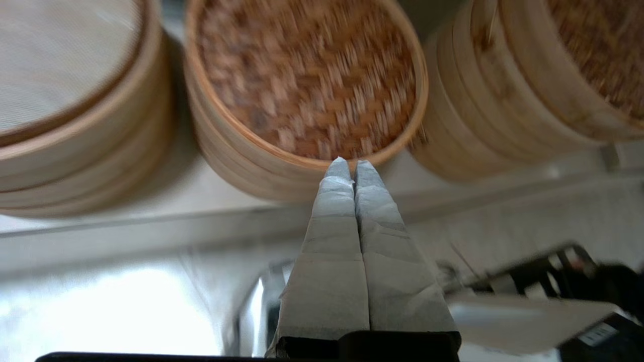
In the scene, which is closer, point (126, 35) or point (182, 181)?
point (126, 35)

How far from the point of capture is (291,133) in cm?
32.6

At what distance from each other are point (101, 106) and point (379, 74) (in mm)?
273

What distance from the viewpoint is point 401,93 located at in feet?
1.24

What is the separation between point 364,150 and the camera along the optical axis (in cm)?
34.9

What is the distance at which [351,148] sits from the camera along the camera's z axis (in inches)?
13.54

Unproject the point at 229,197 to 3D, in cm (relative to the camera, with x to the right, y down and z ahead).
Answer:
(-12.8, 1.8, 45.2)

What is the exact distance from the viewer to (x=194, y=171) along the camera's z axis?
442 mm

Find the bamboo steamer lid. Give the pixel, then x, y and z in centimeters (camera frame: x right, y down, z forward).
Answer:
[307,76], at (-1.5, -11.3, 34.2)

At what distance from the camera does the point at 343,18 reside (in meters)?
0.37

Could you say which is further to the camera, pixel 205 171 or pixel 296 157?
pixel 205 171

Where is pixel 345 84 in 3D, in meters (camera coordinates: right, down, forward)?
(0.025, -0.108, 0.355)

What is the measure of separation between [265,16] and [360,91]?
0.13 meters

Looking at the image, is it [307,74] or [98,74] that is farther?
[307,74]

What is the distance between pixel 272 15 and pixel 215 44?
0.07 metres

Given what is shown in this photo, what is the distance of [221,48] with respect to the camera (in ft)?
1.06

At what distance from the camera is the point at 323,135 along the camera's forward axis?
0.34 metres

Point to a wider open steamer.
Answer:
(76, 146)

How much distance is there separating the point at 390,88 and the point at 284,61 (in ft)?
0.41
